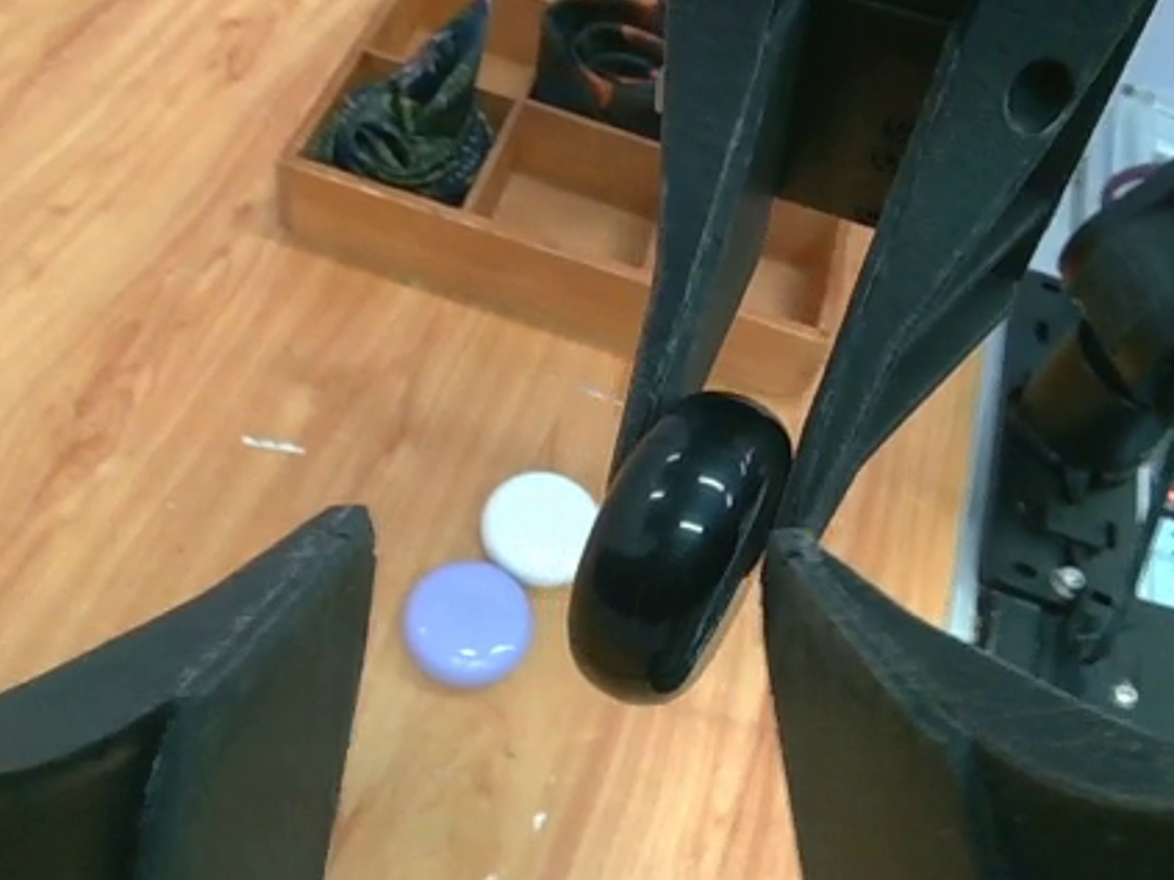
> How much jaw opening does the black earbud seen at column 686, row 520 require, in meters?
Close to 0.022 m.
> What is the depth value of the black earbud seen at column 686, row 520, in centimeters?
Somewhere near 14.3 cm.
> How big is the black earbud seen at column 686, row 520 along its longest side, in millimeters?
About 46 mm.
